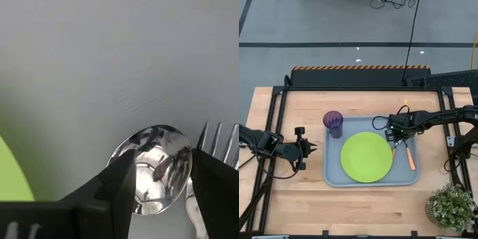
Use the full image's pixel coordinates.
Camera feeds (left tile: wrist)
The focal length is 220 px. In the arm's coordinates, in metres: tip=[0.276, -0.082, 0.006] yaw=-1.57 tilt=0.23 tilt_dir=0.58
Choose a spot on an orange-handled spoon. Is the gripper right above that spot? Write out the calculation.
Orange-handled spoon: at (153, 166)
Where the gripper would land: (162, 154)
Gap right in the picture ≈ -0.004 m
Gap up in the picture ≈ -0.006 m
Picture right, in the arm's axes = (cos(yaw), sin(yaw)) = (cos(-1.57), sin(-1.57)) = (0.001, -1.000)
Picture up, in the arm's axes = (-sin(yaw), cos(yaw)) = (1.000, 0.001)
Move = gap right × picture right + gap up × picture up = -0.004 × (0.001, -1.000) + (-0.006) × (1.000, 0.001) = (-0.006, 0.004) m
New position = tip + move = (0.276, -0.082) + (-0.006, 0.004) = (0.270, -0.078) m
Distance to move = √((-0.006)² + 0.004²) = 0.007 m
Lined up (within 0.02 m)? 0.007 < 0.02, so yes
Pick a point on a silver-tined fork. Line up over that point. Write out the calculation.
Silver-tined fork: at (228, 143)
Where the gripper would land: (162, 154)
Gap right in the picture ≈ 0.036 m
Gap up in the picture ≈ 0.005 m
Picture right, in the arm's axes = (cos(yaw), sin(yaw)) = (cos(-1.57), sin(-1.57)) = (0.001, -1.000)
Picture up, in the arm's axes = (-sin(yaw), cos(yaw)) = (1.000, 0.001)
Move = gap right × picture right + gap up × picture up = 0.036 × (0.001, -1.000) + 0.005 × (1.000, 0.001) = (0.005, -0.036) m
New position = tip + move = (0.276, -0.082) + (0.005, -0.036) = (0.281, -0.118) m
Distance to move = √(0.005² + (-0.036)²) = 0.036 m
Lined up to begin with (within 0.02 m)? 0.036 ≥ 0.02, so no
